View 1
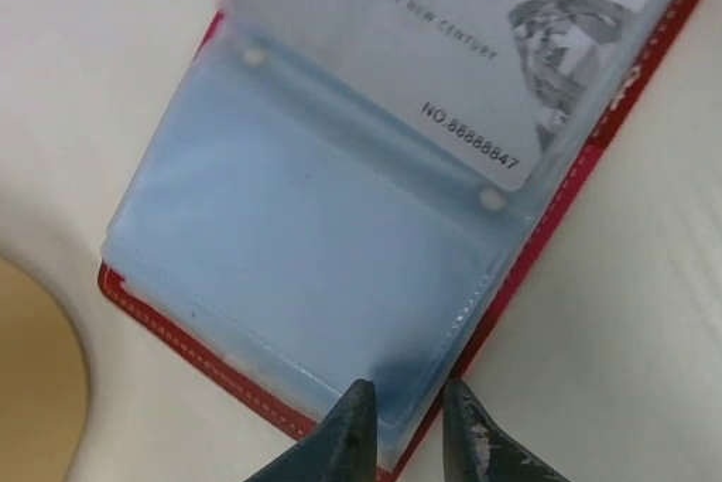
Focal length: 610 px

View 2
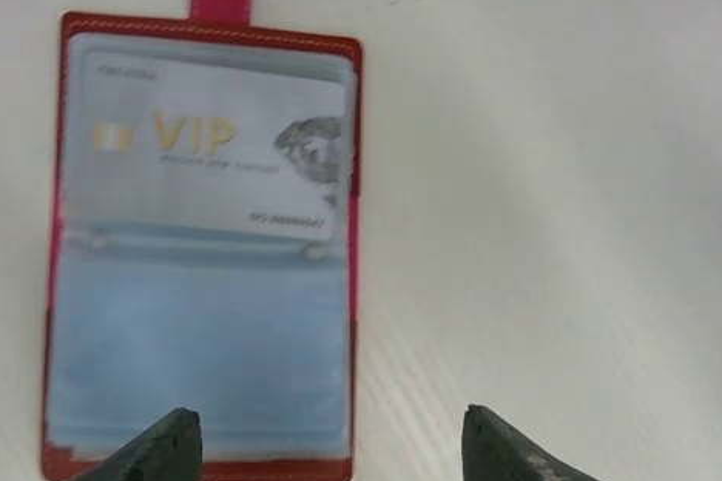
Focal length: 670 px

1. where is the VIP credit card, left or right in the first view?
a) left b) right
b
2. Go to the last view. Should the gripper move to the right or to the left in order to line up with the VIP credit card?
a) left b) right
a
